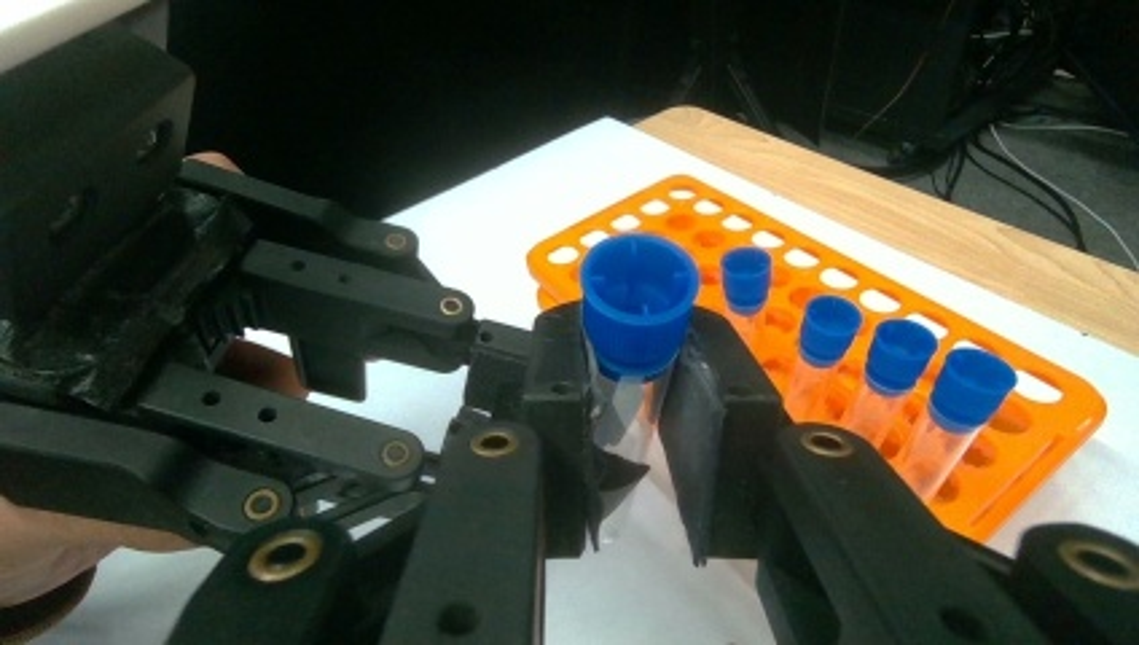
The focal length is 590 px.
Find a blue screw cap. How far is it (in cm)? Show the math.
Location: (638, 270)
Edges: (639, 235), (639, 374)
Apparent size = 374 - 235 = 139 px
Real size ~ 1.8 cm
Distance from the camera = focal length * real size / apparent size = 590 * 1.8 / 139 = 7.6 cm
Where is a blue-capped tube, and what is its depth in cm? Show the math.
Location: (973, 382)
Edges: (928, 404), (973, 437)
Apparent size = sqrt((973 - 928)**2 + (437 - 404)**2) = 56 px
Real size ~ 1.4 cm
Distance from the camera = focal length * real size / apparent size = 590 * 1.4 / 56 = 14.8 cm
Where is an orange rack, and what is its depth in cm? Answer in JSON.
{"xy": [1049, 415], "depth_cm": 21.5}
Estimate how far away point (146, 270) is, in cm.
10.8
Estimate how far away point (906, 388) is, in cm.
16.6
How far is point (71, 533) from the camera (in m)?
0.108
